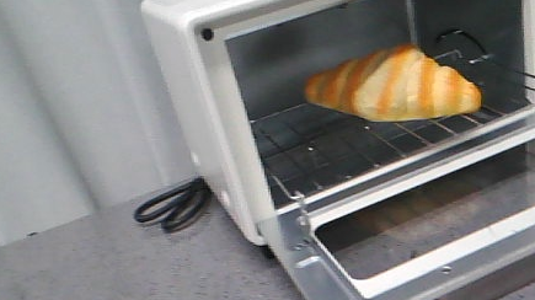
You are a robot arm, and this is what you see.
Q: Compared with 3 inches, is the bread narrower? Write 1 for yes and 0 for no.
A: 1
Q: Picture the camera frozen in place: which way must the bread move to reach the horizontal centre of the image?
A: left
